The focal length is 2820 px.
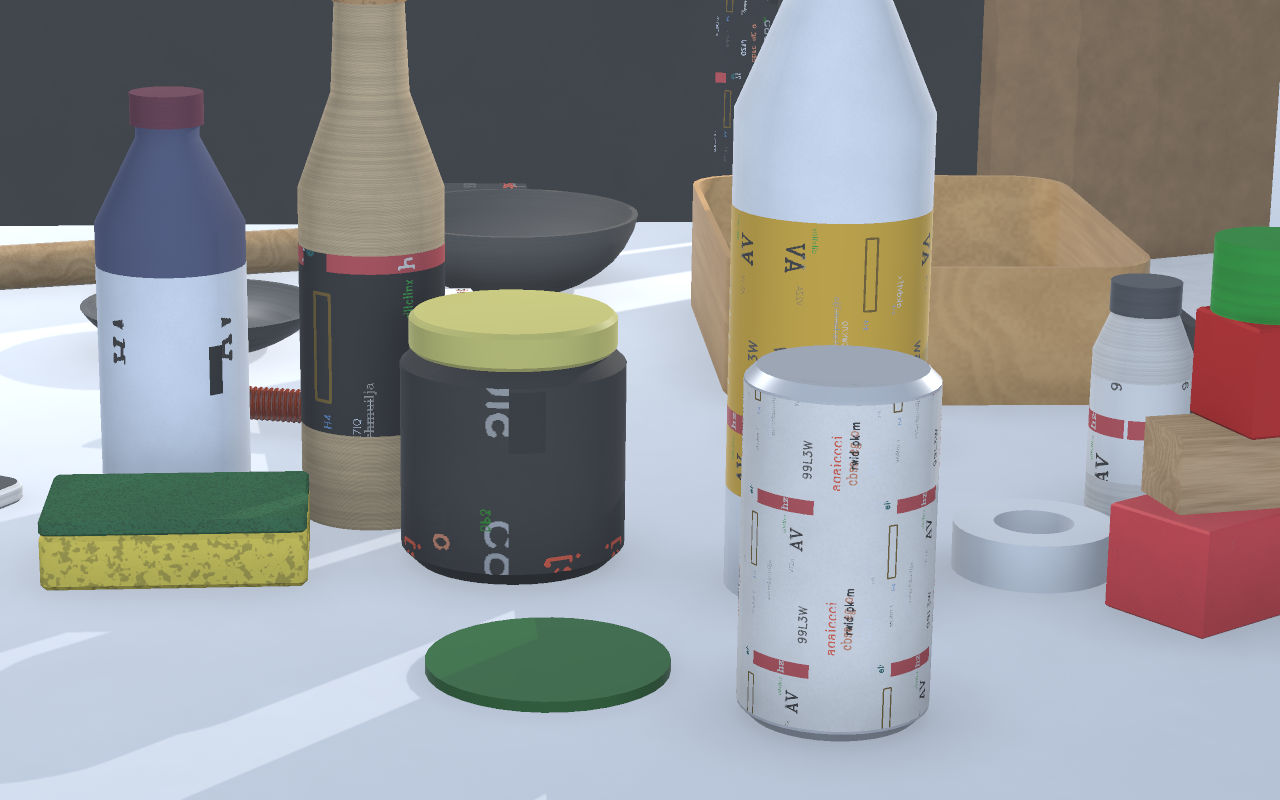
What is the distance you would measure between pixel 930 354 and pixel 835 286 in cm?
33.4

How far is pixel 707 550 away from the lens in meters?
1.141

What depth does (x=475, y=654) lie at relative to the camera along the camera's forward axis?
100.7 cm

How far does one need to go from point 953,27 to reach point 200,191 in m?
0.816

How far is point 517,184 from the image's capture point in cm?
177.1

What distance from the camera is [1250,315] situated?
1.046 m

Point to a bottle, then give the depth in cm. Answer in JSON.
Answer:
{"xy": [171, 300], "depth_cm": 113.7}

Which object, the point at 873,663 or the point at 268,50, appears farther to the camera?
the point at 268,50

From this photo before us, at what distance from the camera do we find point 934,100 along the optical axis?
1.854 meters

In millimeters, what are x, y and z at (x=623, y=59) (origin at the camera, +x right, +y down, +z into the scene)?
(-11, -220, 1826)

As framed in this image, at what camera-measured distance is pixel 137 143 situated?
1.143 metres

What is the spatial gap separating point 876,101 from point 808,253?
61 mm

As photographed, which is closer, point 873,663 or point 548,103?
point 873,663

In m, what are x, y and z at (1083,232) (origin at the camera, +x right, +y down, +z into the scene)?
(0.238, -0.090, 1.517)

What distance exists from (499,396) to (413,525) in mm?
71

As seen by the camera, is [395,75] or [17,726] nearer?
[17,726]

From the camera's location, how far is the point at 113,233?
1136mm

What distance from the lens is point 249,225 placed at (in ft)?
5.822
